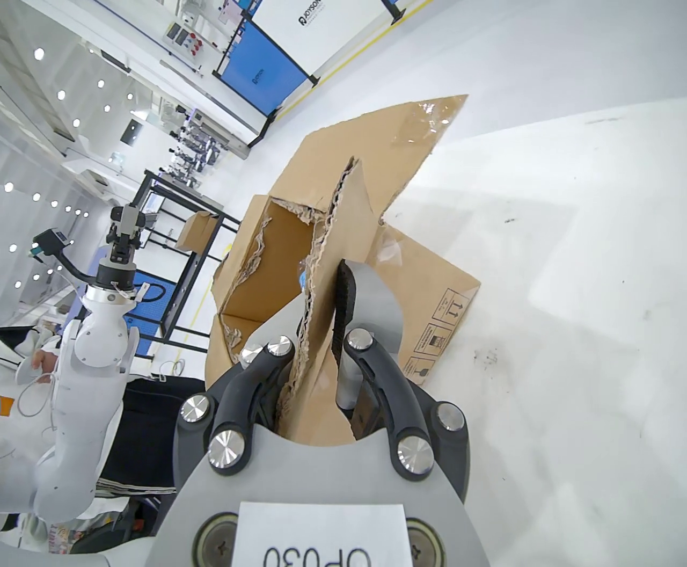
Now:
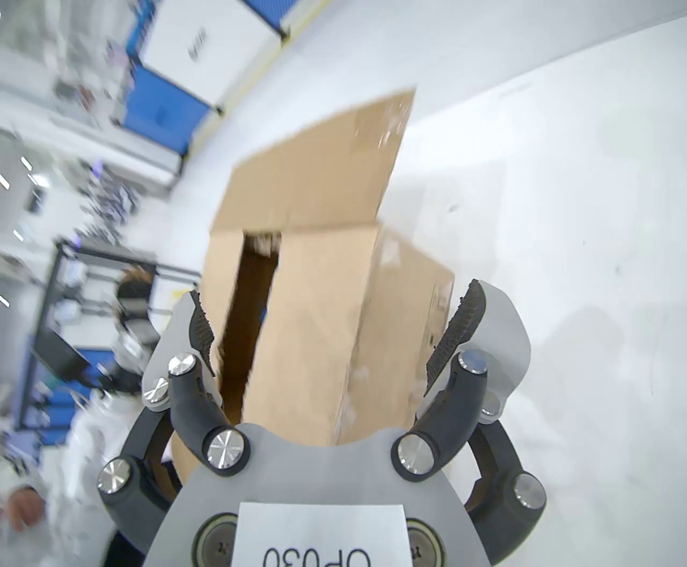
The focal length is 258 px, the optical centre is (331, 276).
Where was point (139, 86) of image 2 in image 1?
[245, 42]
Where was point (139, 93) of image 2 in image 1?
[244, 48]
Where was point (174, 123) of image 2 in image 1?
[268, 85]
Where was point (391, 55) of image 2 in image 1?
[497, 57]
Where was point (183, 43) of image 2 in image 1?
[296, 7]
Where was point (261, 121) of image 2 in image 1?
[347, 99]
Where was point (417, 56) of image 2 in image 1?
[524, 63]
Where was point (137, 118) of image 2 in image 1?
[235, 73]
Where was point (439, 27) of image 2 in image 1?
[555, 38]
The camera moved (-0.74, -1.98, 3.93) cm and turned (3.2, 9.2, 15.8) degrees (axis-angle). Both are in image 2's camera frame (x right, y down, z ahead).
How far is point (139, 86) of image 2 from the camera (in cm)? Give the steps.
In image 1: (245, 42)
Lens distortion: too large to triangulate
Estimated depth ≈ 291.5 cm
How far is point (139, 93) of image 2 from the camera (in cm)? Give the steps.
In image 1: (244, 48)
Lens distortion: too large to triangulate
Estimated depth ≈ 300.4 cm
